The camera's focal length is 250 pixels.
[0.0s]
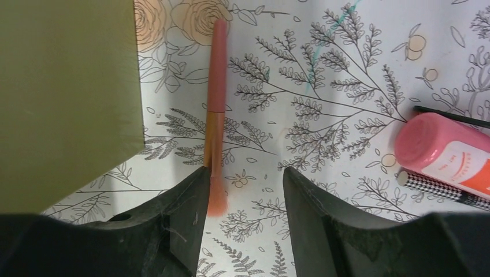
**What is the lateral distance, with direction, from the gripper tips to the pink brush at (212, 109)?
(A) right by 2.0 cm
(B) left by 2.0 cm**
(B) left by 2.0 cm

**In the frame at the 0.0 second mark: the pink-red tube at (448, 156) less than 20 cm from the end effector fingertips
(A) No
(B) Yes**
(B) Yes

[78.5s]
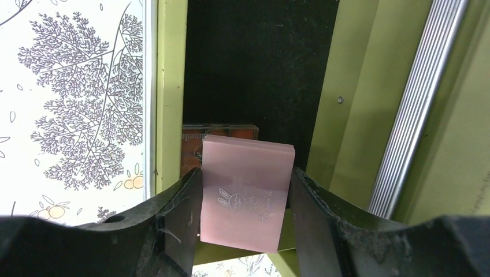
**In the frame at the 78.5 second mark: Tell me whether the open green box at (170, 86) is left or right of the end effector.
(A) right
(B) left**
(B) left

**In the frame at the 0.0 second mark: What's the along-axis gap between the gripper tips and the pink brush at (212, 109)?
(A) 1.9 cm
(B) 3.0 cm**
(B) 3.0 cm

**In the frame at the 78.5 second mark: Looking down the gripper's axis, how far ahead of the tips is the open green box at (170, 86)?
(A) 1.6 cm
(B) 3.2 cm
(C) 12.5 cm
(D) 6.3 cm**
(A) 1.6 cm

